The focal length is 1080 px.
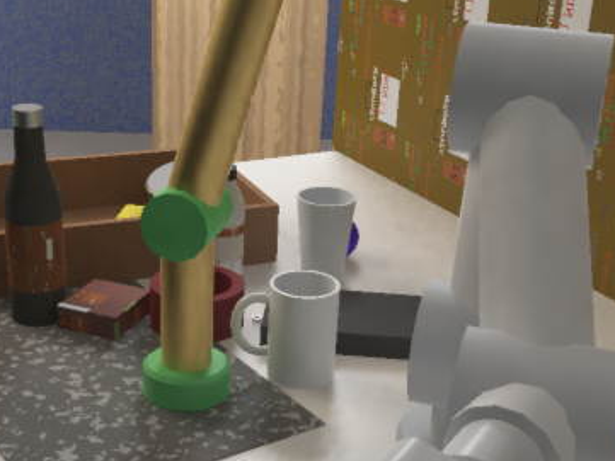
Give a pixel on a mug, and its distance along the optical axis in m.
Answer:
[295, 329], 1.023 m

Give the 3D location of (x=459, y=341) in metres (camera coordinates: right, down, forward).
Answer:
(0.120, 0.087, 0.851)

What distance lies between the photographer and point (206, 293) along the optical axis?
97.4cm

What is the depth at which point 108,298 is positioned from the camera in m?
1.155

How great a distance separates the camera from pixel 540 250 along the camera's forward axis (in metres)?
0.761

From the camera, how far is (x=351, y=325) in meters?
1.130

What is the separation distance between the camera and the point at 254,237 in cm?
131.9

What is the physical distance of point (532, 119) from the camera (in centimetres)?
82.0

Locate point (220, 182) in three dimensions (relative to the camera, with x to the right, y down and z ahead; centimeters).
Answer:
(-7.5, -4.1, 93.4)

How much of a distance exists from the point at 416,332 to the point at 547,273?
0.469ft

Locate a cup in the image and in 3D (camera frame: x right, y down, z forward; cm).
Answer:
(324, 228), at (2.0, -0.2, 125.6)

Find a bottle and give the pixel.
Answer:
(33, 225)

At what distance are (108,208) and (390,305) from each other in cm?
48.8

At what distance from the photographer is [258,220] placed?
1.312 m

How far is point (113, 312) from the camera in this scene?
112.4 cm
